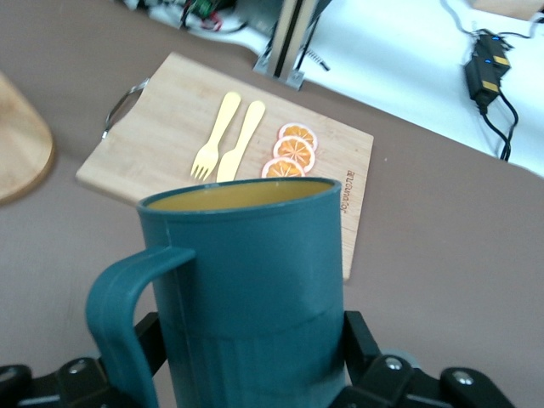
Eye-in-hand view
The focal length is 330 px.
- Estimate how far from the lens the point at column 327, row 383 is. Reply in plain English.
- 124 mm, roughly.
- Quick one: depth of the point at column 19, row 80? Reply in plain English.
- 418 mm or so.
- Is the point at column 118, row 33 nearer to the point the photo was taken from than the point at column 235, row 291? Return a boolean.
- false
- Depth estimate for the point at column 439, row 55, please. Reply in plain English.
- Roughly 712 mm from the viewpoint.
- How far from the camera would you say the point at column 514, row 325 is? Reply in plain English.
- That's 419 mm.
